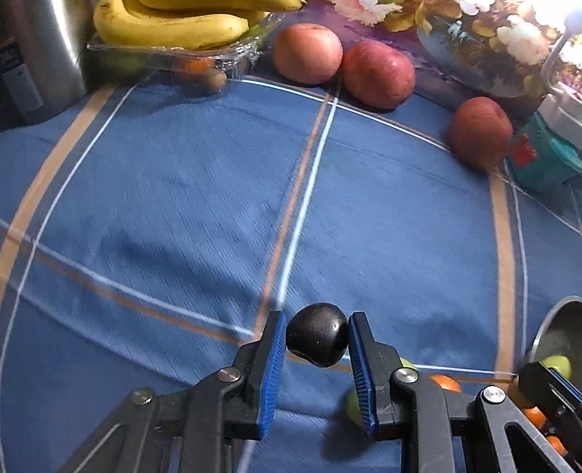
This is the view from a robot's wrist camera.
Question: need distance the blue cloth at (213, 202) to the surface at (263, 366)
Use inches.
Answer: They're about 5.9 inches apart.

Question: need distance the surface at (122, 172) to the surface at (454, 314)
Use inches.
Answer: They're about 11.4 inches apart.

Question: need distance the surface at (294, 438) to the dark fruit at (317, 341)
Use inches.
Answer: They're about 3.7 inches apart.

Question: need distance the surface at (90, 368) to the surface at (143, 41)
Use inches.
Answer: They're about 10.3 inches apart.

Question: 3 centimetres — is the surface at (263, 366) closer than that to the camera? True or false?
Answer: false

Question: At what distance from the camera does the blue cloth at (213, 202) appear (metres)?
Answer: Approximately 0.207 metres.

